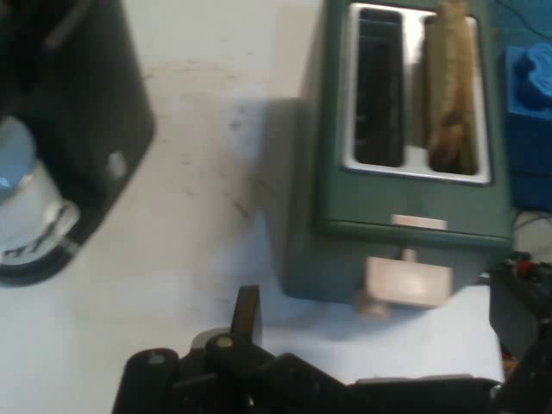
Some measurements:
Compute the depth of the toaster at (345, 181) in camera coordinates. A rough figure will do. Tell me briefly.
Along the camera's viewing axis, the toaster at (345, 181) is 31 cm out.
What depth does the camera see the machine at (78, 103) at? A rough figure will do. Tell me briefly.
From where the picture was taken, the machine at (78, 103) is about 35 cm away.
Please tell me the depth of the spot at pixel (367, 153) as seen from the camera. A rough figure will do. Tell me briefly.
The spot at pixel (367, 153) is at a depth of 42 cm.
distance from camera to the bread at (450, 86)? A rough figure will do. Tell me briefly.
From the viewpoint of this photo, the bread at (450, 86) is 30 cm away.
